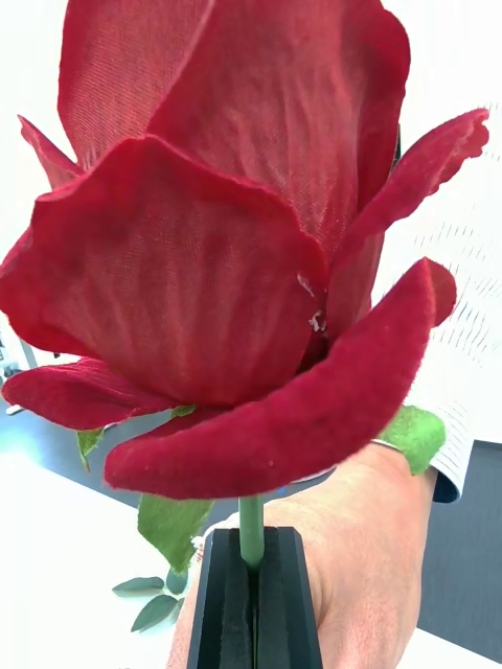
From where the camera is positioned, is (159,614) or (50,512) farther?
(50,512)

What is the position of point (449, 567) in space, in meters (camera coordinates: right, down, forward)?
(0.639, 0.728, 1.279)

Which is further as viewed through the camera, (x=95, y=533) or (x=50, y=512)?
(x=50, y=512)

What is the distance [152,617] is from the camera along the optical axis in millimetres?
471

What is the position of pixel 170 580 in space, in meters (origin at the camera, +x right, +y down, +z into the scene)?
(-0.095, 0.311, 0.518)

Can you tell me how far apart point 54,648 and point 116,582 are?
3.66 inches

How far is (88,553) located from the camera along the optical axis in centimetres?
59.9

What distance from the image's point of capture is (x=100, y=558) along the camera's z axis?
1.921 ft

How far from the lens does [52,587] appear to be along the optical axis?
54.9 cm

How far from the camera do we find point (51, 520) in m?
0.689

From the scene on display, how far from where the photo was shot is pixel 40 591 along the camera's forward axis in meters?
0.549

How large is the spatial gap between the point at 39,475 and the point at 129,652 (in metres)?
0.495

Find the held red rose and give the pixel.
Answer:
(234, 251)

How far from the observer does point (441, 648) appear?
39.3 centimetres

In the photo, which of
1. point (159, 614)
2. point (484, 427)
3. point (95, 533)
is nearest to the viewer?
point (159, 614)

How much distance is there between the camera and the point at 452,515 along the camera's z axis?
1.467 metres

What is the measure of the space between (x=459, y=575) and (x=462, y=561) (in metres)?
0.054

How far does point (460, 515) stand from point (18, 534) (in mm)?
1427
